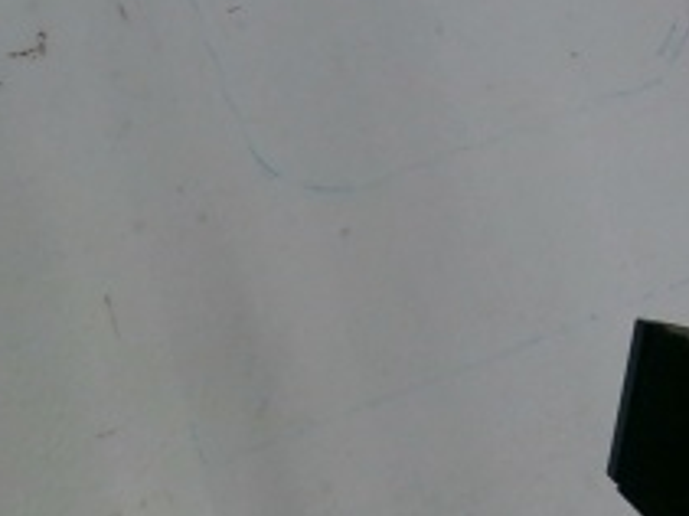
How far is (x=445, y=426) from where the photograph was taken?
252mm

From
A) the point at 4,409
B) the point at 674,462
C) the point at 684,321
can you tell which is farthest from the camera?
the point at 684,321

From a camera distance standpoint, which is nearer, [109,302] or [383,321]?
[109,302]

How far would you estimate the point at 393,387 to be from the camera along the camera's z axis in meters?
0.25

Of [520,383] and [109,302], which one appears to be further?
[520,383]

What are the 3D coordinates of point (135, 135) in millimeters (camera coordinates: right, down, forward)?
(-72, -43, 241)

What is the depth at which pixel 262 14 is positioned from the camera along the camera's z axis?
258 mm

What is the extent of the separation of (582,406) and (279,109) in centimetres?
14.9

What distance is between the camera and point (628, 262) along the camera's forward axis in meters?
0.28

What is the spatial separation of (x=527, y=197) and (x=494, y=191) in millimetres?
12

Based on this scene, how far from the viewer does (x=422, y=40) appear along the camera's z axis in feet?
0.89

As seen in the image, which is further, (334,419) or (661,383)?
(334,419)

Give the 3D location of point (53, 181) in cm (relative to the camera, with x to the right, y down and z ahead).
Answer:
(-9.9, -2.7, 23.2)

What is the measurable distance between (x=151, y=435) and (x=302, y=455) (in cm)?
5.1

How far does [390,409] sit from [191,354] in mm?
71

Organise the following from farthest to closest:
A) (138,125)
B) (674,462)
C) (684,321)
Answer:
(684,321) > (138,125) > (674,462)

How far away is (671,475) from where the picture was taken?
9.6cm

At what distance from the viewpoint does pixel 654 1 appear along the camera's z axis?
0.29 metres

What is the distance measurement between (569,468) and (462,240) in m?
0.09

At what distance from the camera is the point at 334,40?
0.26 m

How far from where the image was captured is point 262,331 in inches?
9.51

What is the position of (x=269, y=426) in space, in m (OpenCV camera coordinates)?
(-0.025, 0.057, 0.238)

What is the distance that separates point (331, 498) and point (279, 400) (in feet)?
0.12
